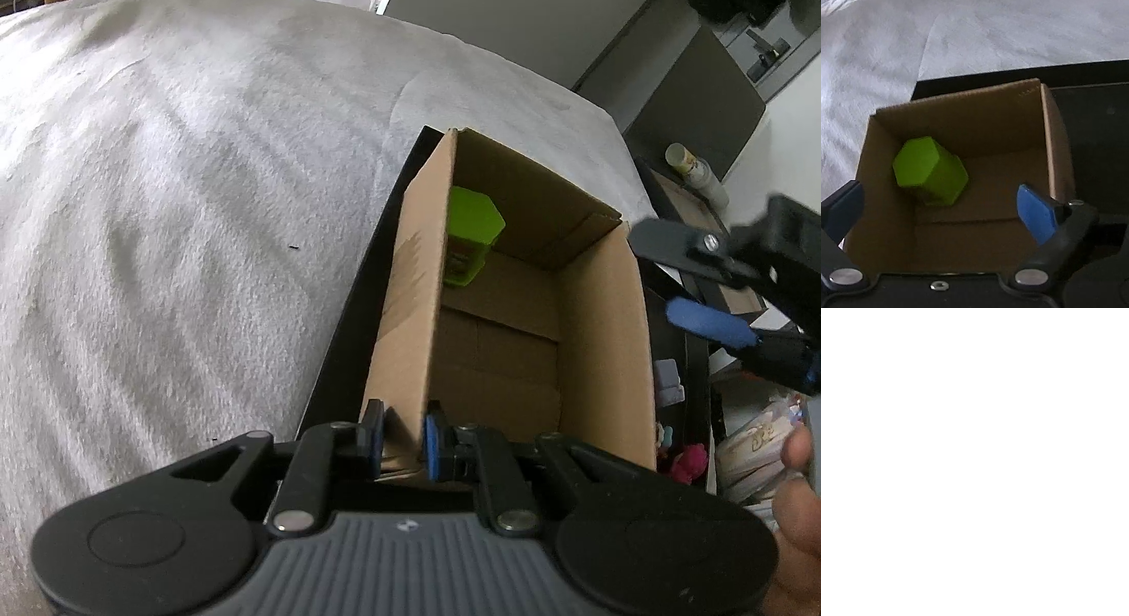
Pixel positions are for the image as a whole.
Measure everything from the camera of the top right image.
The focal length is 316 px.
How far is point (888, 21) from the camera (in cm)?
55.7
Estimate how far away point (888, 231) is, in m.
0.248
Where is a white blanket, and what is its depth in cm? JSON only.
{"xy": [1015, 18], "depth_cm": 41.8}
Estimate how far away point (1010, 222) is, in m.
0.253
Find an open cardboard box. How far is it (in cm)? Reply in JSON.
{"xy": [1056, 147], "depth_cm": 17.5}
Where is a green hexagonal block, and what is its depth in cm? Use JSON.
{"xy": [931, 171], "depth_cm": 25.1}
